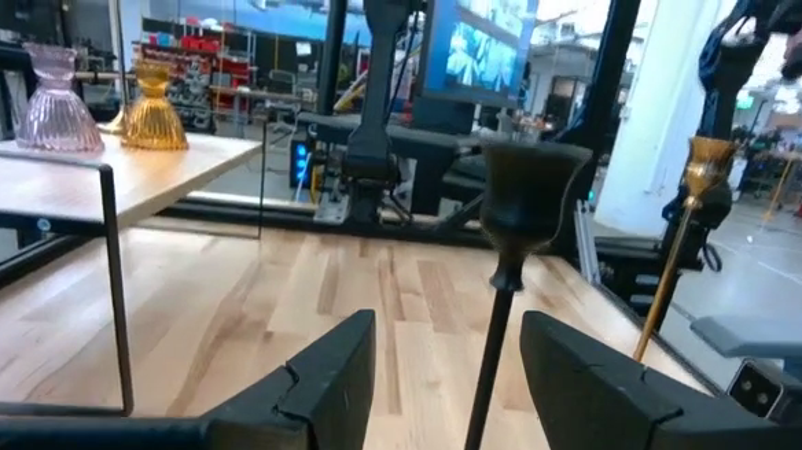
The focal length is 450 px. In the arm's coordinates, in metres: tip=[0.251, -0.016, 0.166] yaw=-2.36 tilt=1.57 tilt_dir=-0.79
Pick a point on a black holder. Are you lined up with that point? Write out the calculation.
Black holder: at (518, 218)
Where the gripper would land if lowered vertically: below the image
Offset right in the image ≈ 0.018 m
Offset up in the image ≈ 0.028 m
Image right, in the arm's axes = (cos(yaw), sin(yaw)) = (cos(-2.36), sin(-2.36)) = (-0.710, -0.704)
Image up, in the arm's axes = (-sin(yaw), cos(yaw)) = (0.704, -0.710)
Move = offset right · image right + offset up · image up = 0.018 · (-0.710, -0.704) + 0.028 · (0.704, -0.710) = (0.007, -0.033) m
New position = tip + move = (0.251, -0.016) + (0.007, -0.033) = (0.258, -0.049) m
Distance to move = √(0.007² + (-0.033)²) = 0.034 m
Lined up (within 0.02 m)? 0.034 ≥ 0.02, so no
